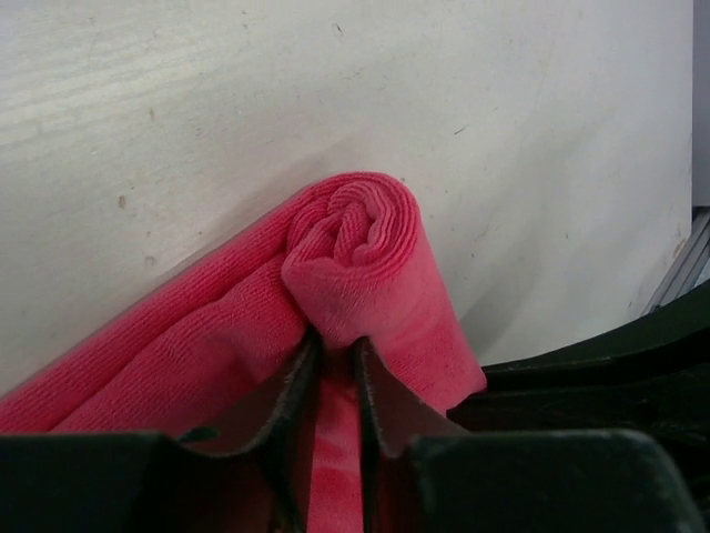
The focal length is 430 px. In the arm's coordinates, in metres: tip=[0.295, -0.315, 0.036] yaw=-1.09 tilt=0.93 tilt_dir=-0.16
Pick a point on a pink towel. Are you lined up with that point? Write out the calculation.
Pink towel: at (338, 260)
Spot straight below the gripper: (338, 341)
Error right in the picture ≈ -0.007 m
Error up in the picture ≈ 0.030 m
Picture right, in the arm's axes = (cos(yaw), sin(yaw)) = (cos(-1.09), sin(-1.09)) = (0.462, -0.887)
Picture up, in the arm's axes = (-sin(yaw), cos(yaw)) = (0.887, 0.462)
Move = error right × picture right + error up × picture up = -0.007 × (0.462, -0.887) + 0.030 × (0.887, 0.462) = (0.023, 0.020) m
New position = tip + move = (0.295, -0.315) + (0.023, 0.020) = (0.318, -0.295) m
Distance to move = √(0.023² + 0.020²) = 0.030 m
Lined up (within 0.02 m)? 0.030 ≥ 0.02, so no
